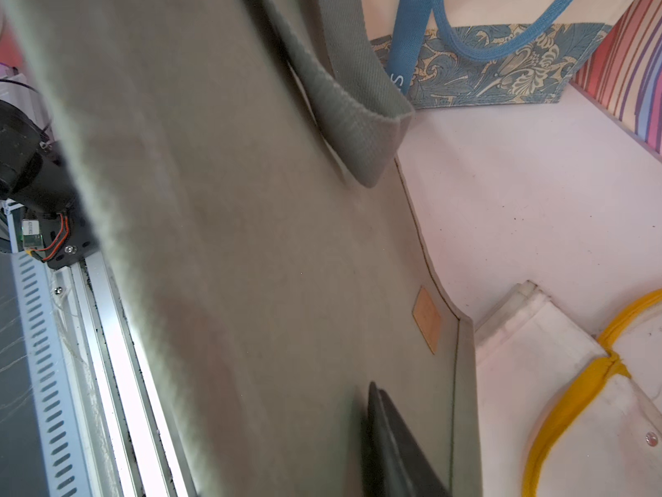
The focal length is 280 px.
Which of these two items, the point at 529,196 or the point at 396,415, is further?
the point at 529,196

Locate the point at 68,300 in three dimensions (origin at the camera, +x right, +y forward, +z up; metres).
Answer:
(-0.338, 0.352, -0.063)

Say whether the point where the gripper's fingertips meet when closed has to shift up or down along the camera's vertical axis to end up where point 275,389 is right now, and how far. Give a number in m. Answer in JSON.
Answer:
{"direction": "up", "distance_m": 0.021}

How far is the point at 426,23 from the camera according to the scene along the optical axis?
32.6cm

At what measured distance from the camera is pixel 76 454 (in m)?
0.299

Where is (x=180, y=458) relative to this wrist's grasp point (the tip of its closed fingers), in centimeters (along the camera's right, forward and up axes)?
(-16.1, 20.0, -15.9)

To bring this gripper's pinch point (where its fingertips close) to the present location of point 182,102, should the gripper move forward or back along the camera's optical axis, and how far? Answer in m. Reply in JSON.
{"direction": "back", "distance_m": 0.041}

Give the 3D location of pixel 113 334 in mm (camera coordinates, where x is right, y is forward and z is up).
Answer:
(-271, 341, -100)

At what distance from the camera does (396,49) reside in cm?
34.8

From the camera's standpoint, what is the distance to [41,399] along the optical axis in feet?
1.039

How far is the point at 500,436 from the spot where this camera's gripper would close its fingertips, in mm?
293

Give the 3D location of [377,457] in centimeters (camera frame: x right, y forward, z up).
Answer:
(1.3, 7.6, -5.3)

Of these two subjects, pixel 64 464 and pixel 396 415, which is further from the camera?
pixel 64 464

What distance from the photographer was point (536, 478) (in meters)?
0.275

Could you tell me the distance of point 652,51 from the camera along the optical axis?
0.390 m

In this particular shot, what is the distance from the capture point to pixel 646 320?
1.088 feet

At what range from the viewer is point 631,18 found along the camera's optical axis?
392 mm

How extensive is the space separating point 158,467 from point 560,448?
0.420 metres

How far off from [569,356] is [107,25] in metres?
0.430

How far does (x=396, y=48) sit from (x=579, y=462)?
1.533ft

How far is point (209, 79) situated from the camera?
0.061 m

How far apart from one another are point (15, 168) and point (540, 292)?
0.638 metres

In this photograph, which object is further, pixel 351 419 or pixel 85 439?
pixel 85 439

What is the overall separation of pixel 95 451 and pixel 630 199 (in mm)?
729

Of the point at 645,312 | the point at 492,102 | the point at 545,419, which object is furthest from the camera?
the point at 492,102

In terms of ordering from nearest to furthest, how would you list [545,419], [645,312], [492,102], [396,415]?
[396,415] < [545,419] < [645,312] < [492,102]

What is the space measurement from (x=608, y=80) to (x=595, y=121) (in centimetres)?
6.5
